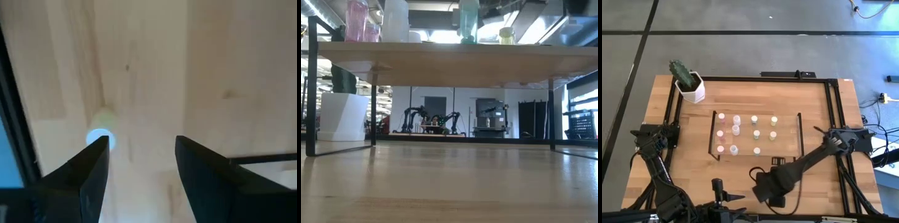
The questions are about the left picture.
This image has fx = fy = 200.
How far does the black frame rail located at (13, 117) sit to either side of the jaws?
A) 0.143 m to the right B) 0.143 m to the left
B) 0.143 m to the left
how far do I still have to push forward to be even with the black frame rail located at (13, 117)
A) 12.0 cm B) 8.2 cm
A) 12.0 cm
